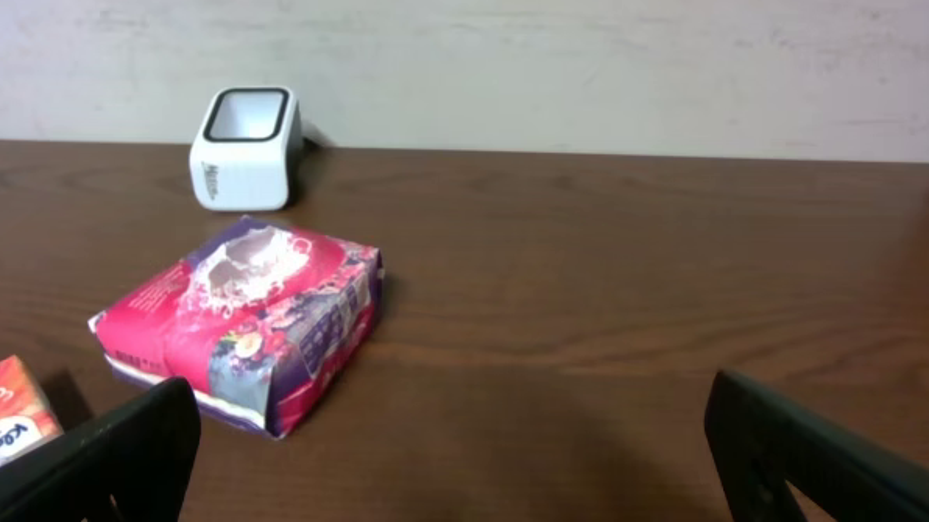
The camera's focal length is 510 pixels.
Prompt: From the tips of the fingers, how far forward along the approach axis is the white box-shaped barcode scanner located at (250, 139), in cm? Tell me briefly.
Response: Looks like 38.2cm.

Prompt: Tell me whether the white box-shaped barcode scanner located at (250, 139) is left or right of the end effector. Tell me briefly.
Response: Hmm, left.

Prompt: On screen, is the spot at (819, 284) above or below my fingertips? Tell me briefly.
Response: The spot at (819, 284) appears above the fingertips in the photo.

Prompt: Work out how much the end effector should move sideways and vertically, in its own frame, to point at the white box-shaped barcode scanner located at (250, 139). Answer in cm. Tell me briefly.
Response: Move the gripper 17.9cm left and 3.6cm down.

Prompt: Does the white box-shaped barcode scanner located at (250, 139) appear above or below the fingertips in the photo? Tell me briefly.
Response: The white box-shaped barcode scanner located at (250, 139) appears above the fingertips in the photo.

